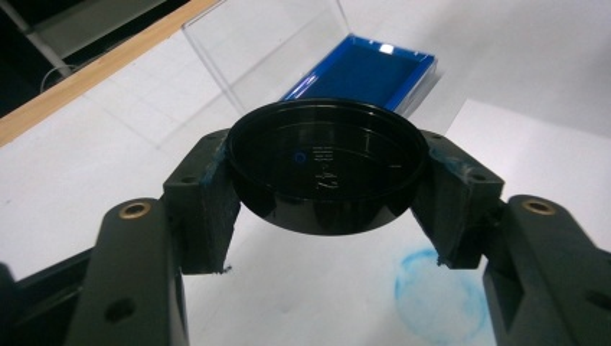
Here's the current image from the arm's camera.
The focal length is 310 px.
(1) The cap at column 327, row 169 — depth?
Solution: 9.5 cm
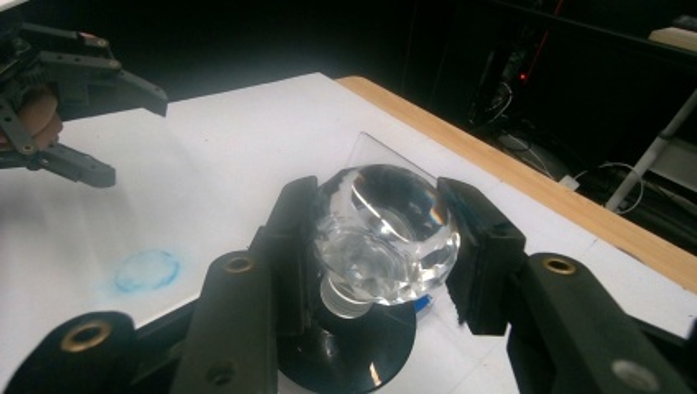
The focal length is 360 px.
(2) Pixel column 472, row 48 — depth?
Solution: 151.1 cm
